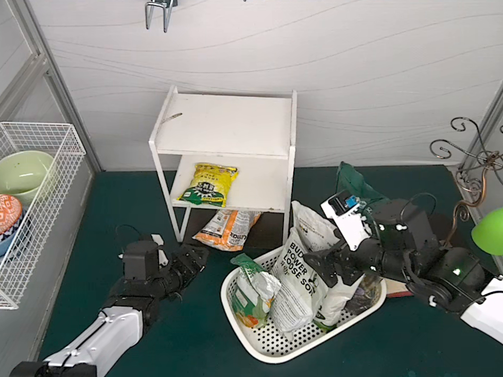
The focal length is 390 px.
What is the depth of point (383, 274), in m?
0.584
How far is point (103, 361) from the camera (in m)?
0.513
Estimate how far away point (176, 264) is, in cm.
80.7
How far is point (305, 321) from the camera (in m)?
0.830
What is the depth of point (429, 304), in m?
0.503
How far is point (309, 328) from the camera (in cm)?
90.2
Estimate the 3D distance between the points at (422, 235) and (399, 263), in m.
0.061
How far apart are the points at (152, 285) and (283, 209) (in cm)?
34.1
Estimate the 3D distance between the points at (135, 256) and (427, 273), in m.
0.477
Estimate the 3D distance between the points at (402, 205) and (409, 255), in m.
0.072
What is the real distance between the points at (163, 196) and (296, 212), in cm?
31.7
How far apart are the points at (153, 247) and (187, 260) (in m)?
0.113
